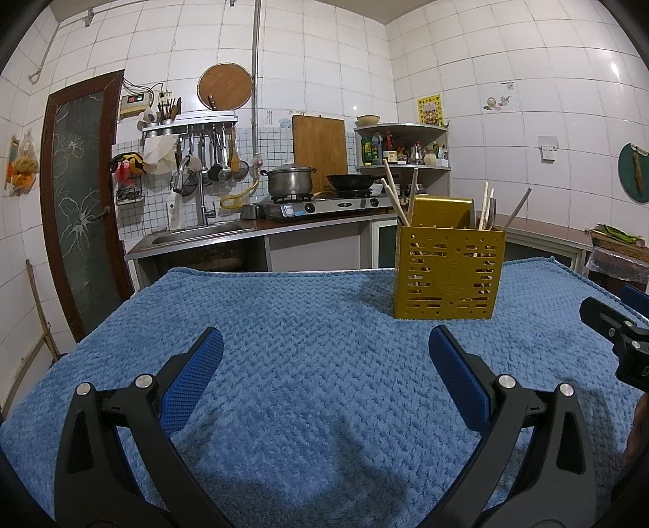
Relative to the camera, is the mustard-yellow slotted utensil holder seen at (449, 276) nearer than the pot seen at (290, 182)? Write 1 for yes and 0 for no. 1
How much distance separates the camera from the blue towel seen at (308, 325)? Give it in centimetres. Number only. 32.6
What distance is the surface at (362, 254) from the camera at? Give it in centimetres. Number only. 142.5
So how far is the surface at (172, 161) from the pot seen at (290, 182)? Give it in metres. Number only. 0.688
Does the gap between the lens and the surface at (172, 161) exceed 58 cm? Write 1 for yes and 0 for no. 1
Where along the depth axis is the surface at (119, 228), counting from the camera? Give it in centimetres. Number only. 111.8
